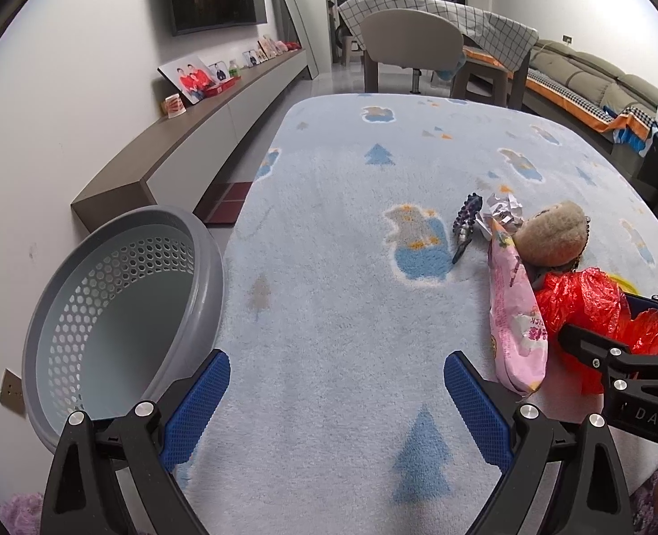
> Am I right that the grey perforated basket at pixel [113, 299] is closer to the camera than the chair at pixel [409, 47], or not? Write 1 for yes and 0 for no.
1
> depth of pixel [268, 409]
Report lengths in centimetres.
13.7 cm
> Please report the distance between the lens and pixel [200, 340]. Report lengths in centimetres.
15.4 cm
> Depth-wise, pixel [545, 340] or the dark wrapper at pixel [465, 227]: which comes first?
pixel [545, 340]
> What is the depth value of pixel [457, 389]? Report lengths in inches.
3.7 in
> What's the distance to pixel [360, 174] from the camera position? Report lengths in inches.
10.9 in
